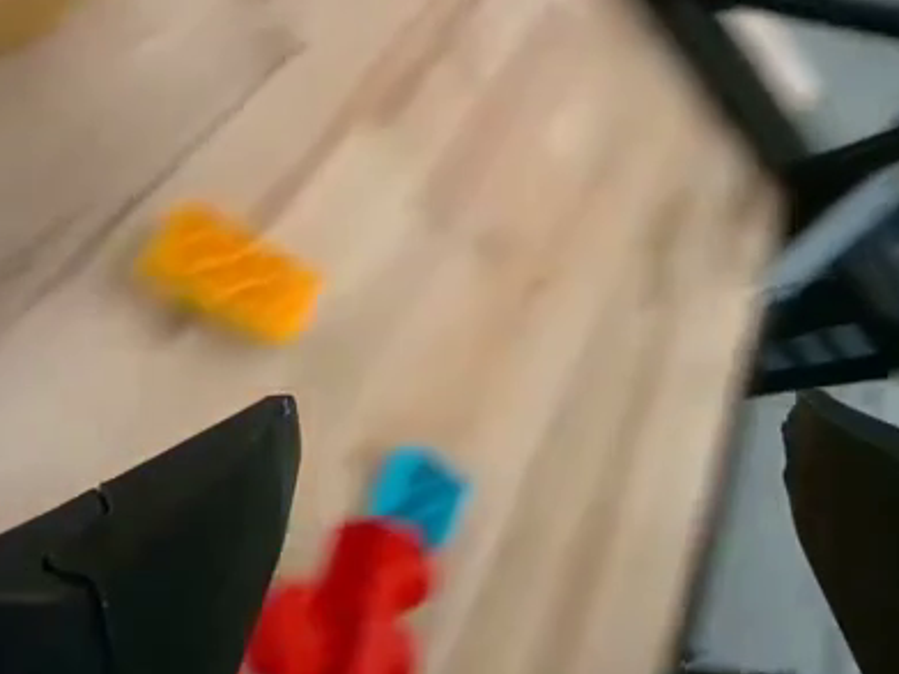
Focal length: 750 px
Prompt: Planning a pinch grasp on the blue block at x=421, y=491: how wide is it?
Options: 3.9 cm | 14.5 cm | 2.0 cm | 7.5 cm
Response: 3.9 cm

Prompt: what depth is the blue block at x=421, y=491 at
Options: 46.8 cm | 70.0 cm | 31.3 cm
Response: 31.3 cm

